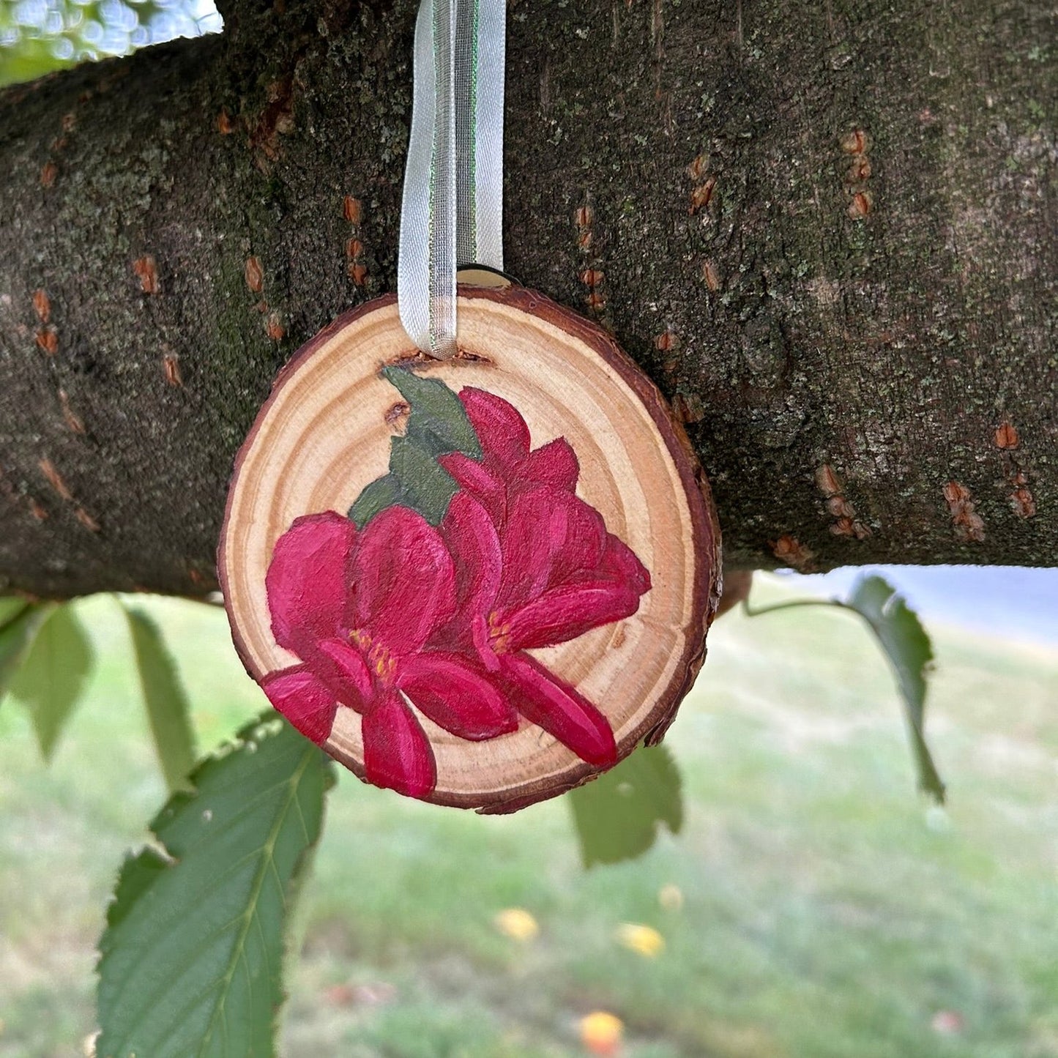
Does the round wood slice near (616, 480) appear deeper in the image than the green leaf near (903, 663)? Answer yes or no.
no
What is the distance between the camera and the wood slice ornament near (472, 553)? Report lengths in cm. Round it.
approx. 26 cm
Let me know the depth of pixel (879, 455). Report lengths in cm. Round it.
approx. 25 cm
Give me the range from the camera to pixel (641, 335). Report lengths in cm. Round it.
approx. 25 cm
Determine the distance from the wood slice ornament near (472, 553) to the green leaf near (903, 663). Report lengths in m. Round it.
approx. 0.11 m
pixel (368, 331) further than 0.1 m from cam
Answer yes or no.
yes
